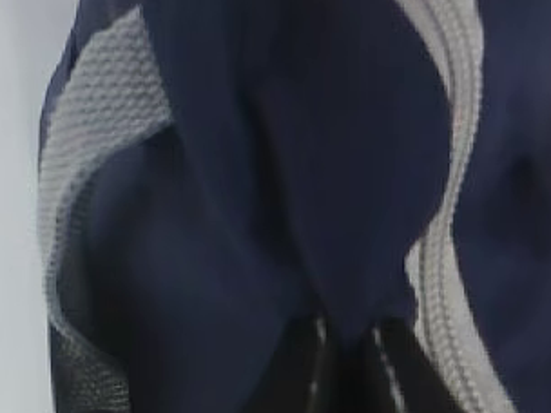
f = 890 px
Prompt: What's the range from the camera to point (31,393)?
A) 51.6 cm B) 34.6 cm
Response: B

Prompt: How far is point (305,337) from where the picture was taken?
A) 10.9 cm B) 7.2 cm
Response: A

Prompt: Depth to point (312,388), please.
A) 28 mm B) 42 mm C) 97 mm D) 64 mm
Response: C

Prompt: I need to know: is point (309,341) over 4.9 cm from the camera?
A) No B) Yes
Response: B

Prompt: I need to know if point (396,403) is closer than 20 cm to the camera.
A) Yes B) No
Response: A

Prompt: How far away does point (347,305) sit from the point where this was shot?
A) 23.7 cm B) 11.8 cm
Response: B

